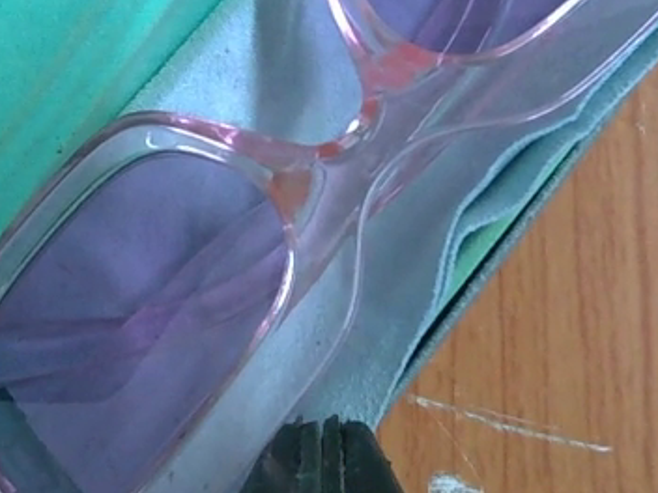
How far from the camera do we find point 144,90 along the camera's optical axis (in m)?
0.111

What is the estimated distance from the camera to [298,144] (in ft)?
0.344

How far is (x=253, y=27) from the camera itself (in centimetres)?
10.6

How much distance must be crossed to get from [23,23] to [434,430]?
83mm

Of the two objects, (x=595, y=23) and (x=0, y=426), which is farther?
(x=0, y=426)

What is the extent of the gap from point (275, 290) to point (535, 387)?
4.2 centimetres

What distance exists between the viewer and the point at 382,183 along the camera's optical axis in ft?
0.320

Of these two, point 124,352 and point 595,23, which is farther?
point 124,352

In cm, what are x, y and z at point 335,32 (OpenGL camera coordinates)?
(0.1, 3.1, -10.3)

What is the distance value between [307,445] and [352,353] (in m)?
0.016

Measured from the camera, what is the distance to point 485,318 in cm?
11.3

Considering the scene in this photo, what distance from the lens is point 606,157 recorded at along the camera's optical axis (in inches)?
4.33

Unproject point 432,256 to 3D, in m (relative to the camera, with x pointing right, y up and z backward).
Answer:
(0.013, -0.001, -0.095)

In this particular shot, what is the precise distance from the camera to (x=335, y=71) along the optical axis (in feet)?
0.338

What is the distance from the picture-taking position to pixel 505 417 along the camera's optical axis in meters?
0.112

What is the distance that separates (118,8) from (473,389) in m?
0.077

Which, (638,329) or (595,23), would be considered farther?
(638,329)

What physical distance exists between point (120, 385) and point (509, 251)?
2.44 inches

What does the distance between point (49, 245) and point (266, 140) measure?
0.125 ft

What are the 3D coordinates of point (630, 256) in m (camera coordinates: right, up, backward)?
(0.045, -0.001, -0.110)

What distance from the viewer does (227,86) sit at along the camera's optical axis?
10.8 centimetres
